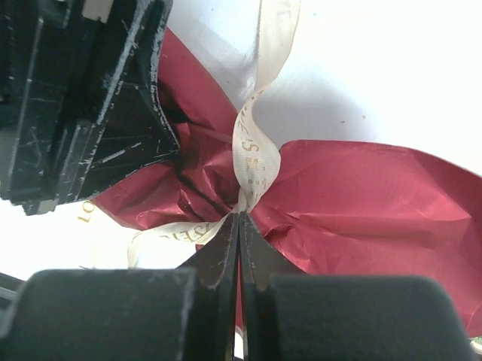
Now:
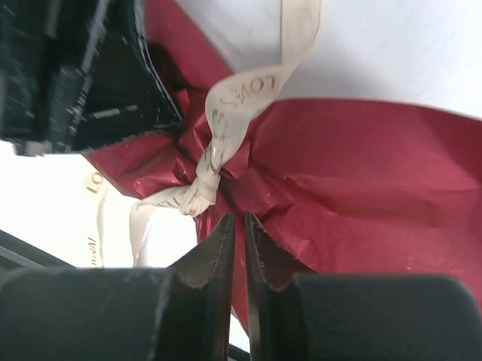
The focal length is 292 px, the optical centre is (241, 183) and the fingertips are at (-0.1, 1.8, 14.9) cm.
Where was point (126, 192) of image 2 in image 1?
[127, 225]
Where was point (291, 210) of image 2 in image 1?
[291, 231]
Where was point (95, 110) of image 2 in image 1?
[103, 155]
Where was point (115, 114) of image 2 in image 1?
[120, 154]
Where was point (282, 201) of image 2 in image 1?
[283, 223]
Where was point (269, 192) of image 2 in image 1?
[269, 216]
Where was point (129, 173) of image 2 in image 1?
[131, 206]
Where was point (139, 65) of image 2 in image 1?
[146, 106]
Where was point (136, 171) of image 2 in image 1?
[138, 205]
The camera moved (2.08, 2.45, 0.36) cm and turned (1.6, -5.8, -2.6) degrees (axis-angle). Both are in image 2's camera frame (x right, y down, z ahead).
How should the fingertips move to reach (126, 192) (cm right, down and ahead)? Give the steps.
Match in image 1: (127, 225)
Lens distortion: small
Without the rotation = (127, 225) rotated by (-1.6, 5.8, 2.6) degrees = (158, 227)
Shift in y = 227 - 192 = 35 px
Pixels from centre = 227 - 183 = 44 px
Depth = (focal length * move down - pixels from centre * move ahead) / shift = (292 * 2.45 - 44 * 0.36) / 35 = (715.4 - 15.84) / 35 = 699.56 / 35 = 20.0 cm
Right of the camera = (x - centre x) * depth / focal length = (126 - 241) * 20.0 / 292 = -7.9 cm
Down from the camera = (y - centre y) * depth / focal length = (192 - 183) * 20.0 / 292 = 0.6 cm
From the fingertips = (right, down, depth) - fingertips = (-7.9, 0.6, 20.0) - (-0.1, 1.8, 14.9) = (-7.8, -1.2, 5.1) cm
Would the fingertips close on that exact spot? no
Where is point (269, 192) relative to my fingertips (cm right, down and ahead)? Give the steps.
Match in image 1: (269, 216)
Lens distortion: small
Without the rotation = (269, 216) rotated by (-1.6, 5.8, 2.6) degrees = (298, 227)
Shift in y = 227 - 192 = 35 px
Pixels from centre = 227 - 183 = 44 px
Depth = (focal length * move down - pixels from centre * move ahead) / shift = (292 * 2.45 - 44 * 0.36) / 35 = (715.4 - 15.84) / 35 = 699.56 / 35 = 20.0 cm
Right of the camera = (x - centre x) * depth / focal length = (269 - 241) * 20.0 / 292 = 1.9 cm
Down from the camera = (y - centre y) * depth / focal length = (192 - 183) * 20.0 / 292 = 0.6 cm
From the fingertips = (right, down, depth) - fingertips = (1.9, 0.6, 20.0) - (-0.1, 1.8, 14.9) = (2.0, -1.2, 5.1) cm
Would the fingertips close on that exact spot? no
